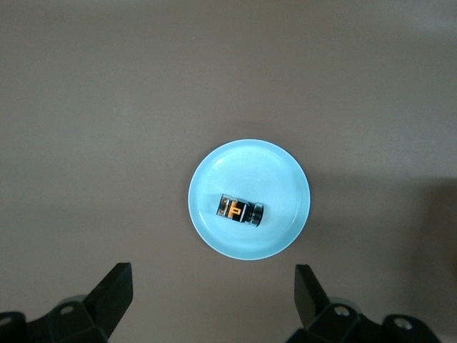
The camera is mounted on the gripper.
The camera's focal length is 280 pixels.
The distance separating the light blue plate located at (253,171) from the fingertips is 0.28 meters.
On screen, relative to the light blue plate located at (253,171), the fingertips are lower.
